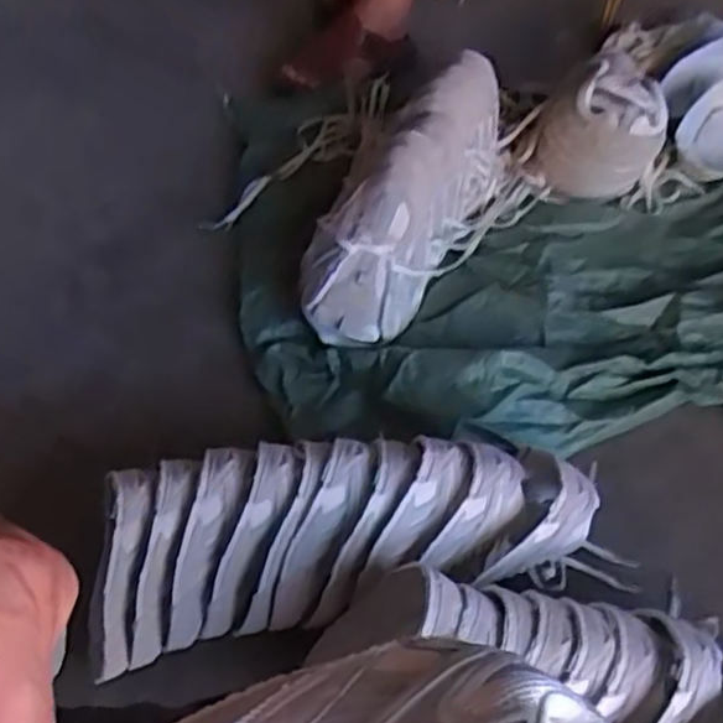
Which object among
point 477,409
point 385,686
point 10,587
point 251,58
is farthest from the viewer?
point 251,58

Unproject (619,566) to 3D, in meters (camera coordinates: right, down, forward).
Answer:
(0.288, 0.232, 0.967)

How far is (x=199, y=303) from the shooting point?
1.220 m

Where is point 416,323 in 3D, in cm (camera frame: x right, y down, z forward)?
(6.9, -4.2, 117.6)

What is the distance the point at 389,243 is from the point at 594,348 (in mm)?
291

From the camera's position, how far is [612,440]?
1.056m

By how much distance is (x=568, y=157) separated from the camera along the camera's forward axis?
3.968 ft

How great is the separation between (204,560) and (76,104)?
110.9 centimetres

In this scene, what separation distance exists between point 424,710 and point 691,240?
3.479 ft

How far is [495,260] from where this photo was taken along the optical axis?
123.8 centimetres

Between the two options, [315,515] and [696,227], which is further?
[696,227]

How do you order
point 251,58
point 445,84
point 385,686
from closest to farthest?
point 385,686 < point 445,84 < point 251,58

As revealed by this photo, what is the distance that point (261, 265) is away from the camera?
3.954ft

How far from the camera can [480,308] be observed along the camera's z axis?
3.838 ft

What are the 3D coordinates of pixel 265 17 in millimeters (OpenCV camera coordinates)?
(-171, -573, 1650)

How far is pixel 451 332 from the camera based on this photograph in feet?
3.787

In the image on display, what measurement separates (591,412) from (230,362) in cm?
45.8

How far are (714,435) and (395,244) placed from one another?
1.462 feet

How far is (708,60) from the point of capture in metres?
1.408

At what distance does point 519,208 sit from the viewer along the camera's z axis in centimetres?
131.1

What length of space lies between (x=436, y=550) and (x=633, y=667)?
0.211 metres

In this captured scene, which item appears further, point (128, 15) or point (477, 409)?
point (128, 15)
